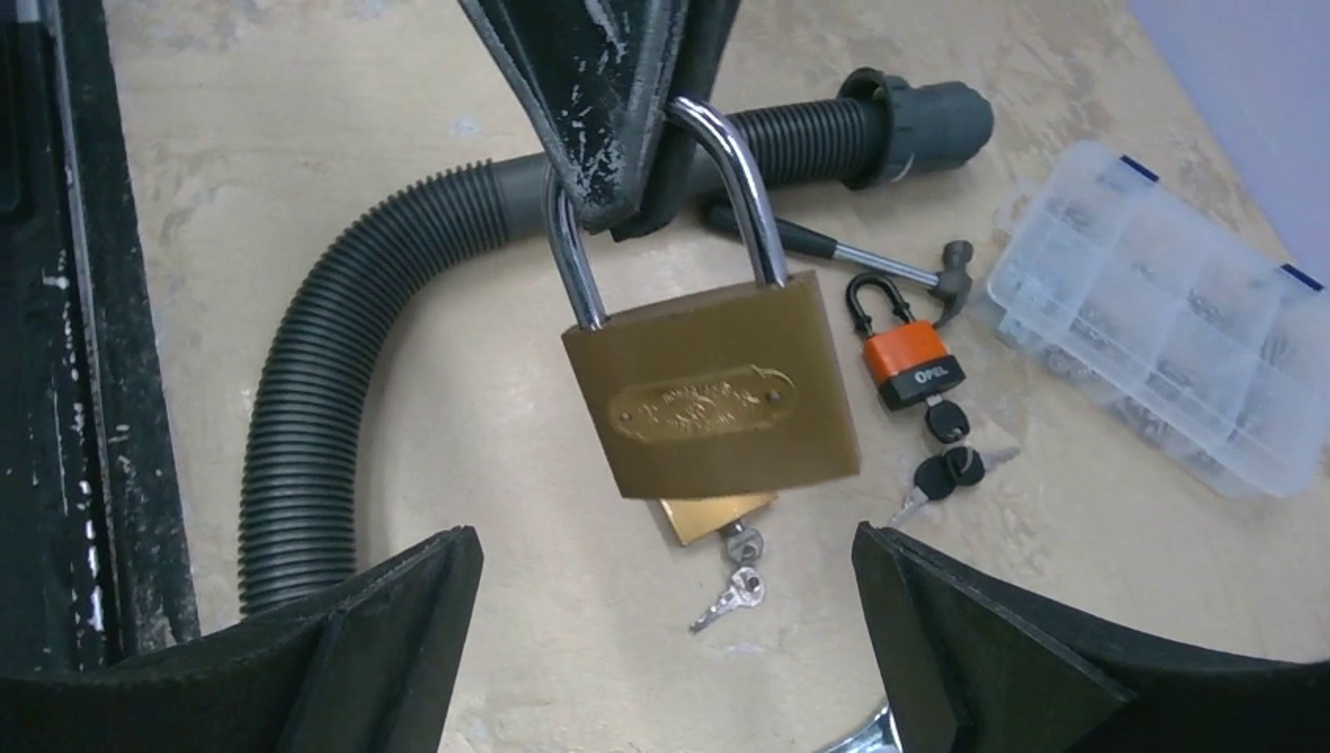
Is the sign of range_to(the steel shackle) minus range_to(the orange padlock at 916,369) positive or negative?
negative
Rotate the picture so its right edge becomes the top. Is the orange padlock at 916,369 now below or above the steel shackle?
above
With equal real widths, which would appear wider in the image: the brass padlock at 708,372 or the key at 745,592?
the brass padlock
Using a camera frame where z increases straight out from the lens, is the z value of the steel shackle larger than that of the key at 745,592?
no
To swap the places of the steel shackle and the orange padlock at 916,369, which way in the image must the orange padlock at 916,369 move, left or right?
left
